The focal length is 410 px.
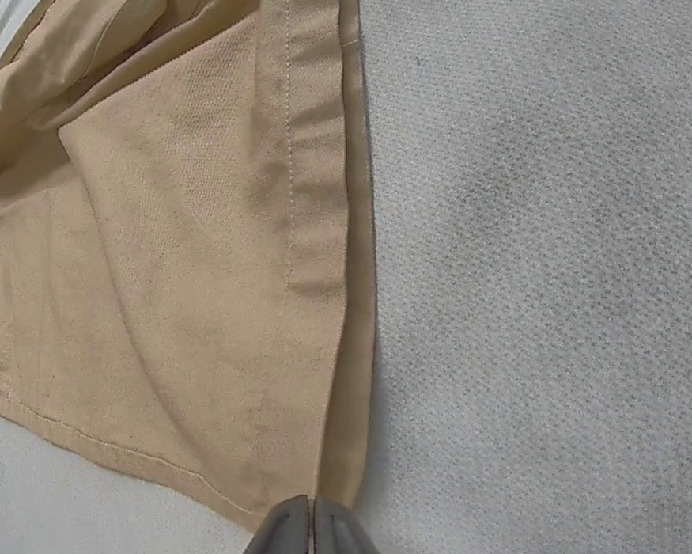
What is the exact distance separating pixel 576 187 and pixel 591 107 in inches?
0.90

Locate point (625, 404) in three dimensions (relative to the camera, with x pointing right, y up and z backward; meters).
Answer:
(0.065, -0.029, -0.083)

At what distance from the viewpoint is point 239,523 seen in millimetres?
123

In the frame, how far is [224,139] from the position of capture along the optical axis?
148 millimetres

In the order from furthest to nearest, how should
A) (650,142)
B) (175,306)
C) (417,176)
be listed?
(175,306) → (417,176) → (650,142)

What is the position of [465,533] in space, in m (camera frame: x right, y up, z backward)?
(0.032, -0.066, -0.094)

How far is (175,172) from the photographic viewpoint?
154 millimetres

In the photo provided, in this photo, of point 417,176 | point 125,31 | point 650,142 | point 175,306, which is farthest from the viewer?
point 125,31

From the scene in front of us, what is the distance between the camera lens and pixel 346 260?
0.119 m

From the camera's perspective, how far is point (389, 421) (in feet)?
0.357

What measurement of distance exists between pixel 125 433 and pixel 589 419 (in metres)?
0.178

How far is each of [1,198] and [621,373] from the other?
16.13 inches

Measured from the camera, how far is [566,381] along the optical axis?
3.53 inches

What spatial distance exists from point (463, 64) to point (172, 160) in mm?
115

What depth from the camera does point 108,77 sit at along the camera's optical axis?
0.596 feet

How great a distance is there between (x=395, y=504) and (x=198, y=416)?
0.220 feet

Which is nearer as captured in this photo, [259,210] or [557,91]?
[557,91]

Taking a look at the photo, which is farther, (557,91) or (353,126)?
(353,126)

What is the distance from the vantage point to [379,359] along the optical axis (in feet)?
0.371

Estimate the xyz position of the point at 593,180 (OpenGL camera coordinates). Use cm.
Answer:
(6.1, 2.4, -9.2)

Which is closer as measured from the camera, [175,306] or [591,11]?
[591,11]

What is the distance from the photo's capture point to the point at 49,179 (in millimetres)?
230

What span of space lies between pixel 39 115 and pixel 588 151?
11.64 inches
